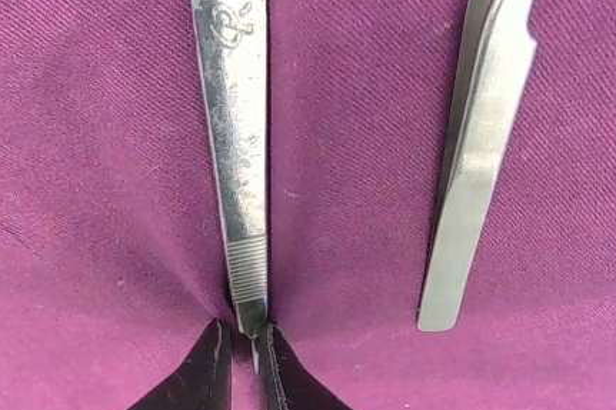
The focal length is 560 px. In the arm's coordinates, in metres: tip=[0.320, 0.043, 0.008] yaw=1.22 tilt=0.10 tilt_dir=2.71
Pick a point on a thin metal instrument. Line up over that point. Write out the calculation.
Thin metal instrument: pixel (498, 45)
Going straight down, the gripper lands at: (244, 336)
Gap right in the image: about 0.040 m
Gap up in the image: about 0.082 m
Image right, in the arm's axes = (cos(yaw), sin(yaw)) = (cos(1.22), sin(1.22)) = (0.344, 0.939)
Image up, in the arm's axes = (-sin(yaw), cos(yaw)) = (-0.939, 0.344)
Move = gap right * image right + gap up * image up = 0.040 * (0.344, 0.939) + 0.082 * (-0.939, 0.344) = (-0.063, 0.066) m
Goal = tip + move = (0.320, 0.043) + (-0.063, 0.066) = (0.257, 0.109) m
Distance to move = sqrt((-0.063)^2 + 0.066^2) = 0.091 m
Already lined up (within 0.02 m)? 0.091 >= 0.02, so no
